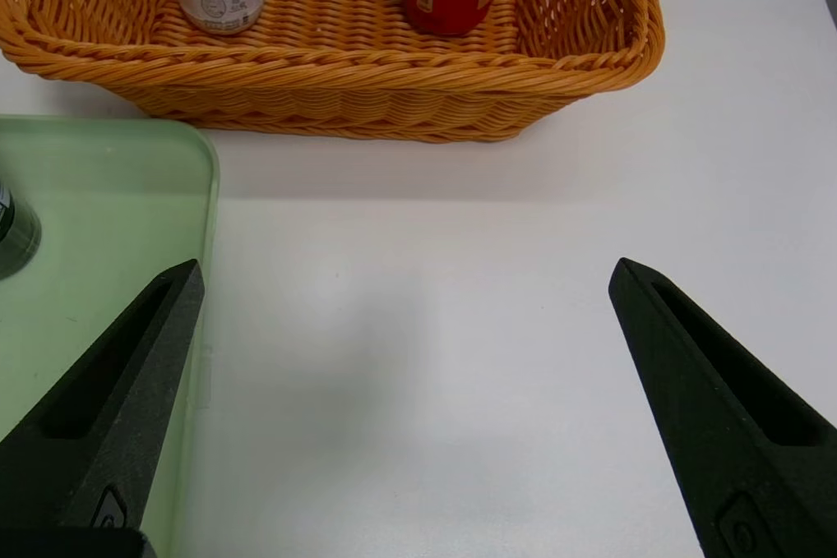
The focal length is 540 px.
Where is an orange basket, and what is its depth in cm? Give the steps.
Position in the image: (330, 71)
Edges: (25, 71), (651, 71)
Size in the image = 651 − 25 = 626 px
Physical size ≈ 27.0 cm
Depth = focal length × physical size ÷ size in the image = 540 × 27.0 ÷ 626 = 23.3 cm
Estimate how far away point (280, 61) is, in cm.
22.4
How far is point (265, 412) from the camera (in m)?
0.26
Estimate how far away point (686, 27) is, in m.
0.36
